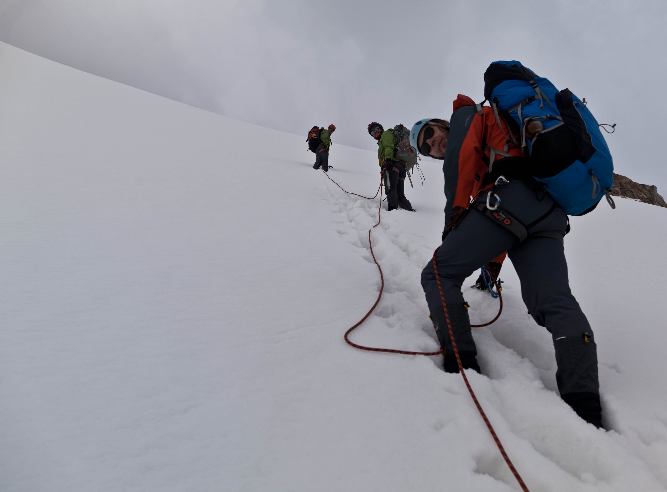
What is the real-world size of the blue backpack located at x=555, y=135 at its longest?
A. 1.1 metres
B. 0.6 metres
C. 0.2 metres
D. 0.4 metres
B
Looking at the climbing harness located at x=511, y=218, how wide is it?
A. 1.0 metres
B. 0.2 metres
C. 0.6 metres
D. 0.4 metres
D
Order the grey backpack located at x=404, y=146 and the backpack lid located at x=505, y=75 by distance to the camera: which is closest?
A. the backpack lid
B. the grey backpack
A
